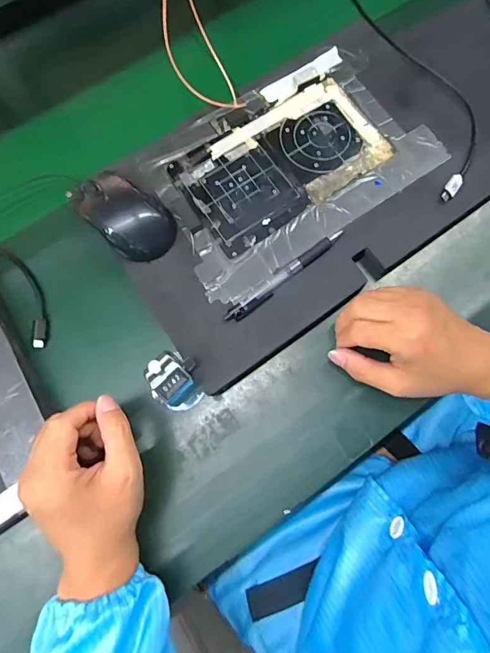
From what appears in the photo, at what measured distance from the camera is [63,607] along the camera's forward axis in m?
0.341

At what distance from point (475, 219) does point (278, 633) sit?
50.3cm

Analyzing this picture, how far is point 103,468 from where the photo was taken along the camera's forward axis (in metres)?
0.341

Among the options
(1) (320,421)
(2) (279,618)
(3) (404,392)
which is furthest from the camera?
(2) (279,618)

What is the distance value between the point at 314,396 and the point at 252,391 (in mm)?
58

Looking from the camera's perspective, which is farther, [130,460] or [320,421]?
[320,421]

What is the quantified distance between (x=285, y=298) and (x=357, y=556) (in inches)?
10.16

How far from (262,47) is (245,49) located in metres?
0.032

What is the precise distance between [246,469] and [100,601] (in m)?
0.138

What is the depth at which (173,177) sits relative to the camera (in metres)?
0.427

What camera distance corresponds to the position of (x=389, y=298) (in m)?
0.353

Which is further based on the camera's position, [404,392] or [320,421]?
[320,421]

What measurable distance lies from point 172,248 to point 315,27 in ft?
1.481

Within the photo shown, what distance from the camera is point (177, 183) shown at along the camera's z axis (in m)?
0.425

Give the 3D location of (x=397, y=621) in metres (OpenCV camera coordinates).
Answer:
(0.119, 0.224, 0.340)

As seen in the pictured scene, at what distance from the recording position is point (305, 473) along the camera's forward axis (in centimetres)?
38.8

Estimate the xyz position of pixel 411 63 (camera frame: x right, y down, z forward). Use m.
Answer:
(0.187, -0.298, 0.421)

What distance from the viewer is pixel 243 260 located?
403mm

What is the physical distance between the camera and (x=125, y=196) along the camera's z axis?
0.397 meters

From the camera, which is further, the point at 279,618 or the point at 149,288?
the point at 279,618

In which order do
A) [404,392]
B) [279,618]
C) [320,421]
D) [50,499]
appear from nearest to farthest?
[50,499]
[404,392]
[320,421]
[279,618]

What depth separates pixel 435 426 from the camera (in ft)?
1.800

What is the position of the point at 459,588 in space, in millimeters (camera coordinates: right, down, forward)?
(141, 168, 281)
